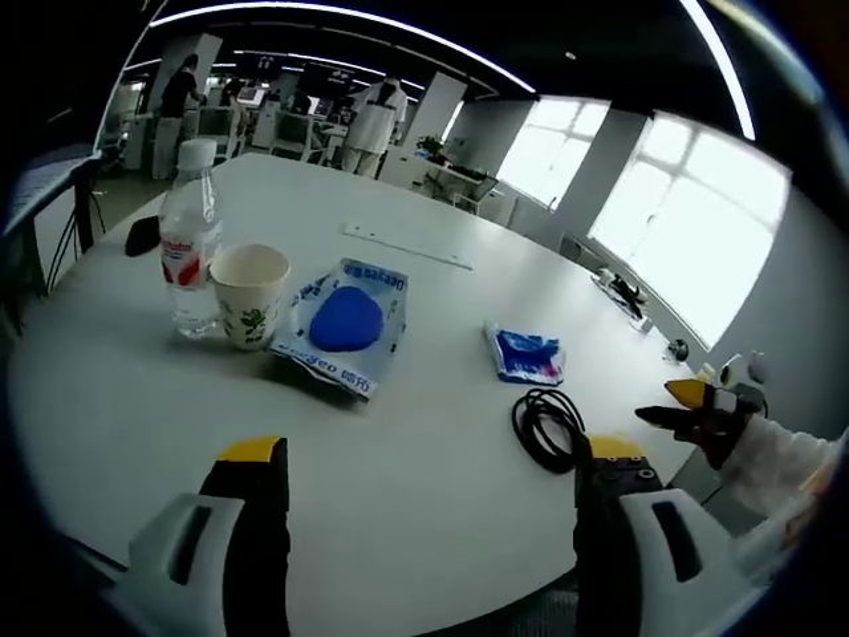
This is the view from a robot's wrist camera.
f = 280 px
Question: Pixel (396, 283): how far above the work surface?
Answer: 25 mm

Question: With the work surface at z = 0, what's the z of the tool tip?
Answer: 109 mm

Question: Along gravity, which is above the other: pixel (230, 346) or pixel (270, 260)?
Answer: Pixel (270, 260)

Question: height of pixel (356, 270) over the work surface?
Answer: 19 mm

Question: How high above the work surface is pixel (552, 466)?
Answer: 0 mm

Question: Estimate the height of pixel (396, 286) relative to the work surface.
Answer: 22 mm

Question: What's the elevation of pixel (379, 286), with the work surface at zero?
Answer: 18 mm

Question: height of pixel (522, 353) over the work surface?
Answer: 19 mm

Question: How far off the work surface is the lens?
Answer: 214 mm

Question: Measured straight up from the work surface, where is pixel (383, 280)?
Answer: 23 mm

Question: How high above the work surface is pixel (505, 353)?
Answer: 16 mm

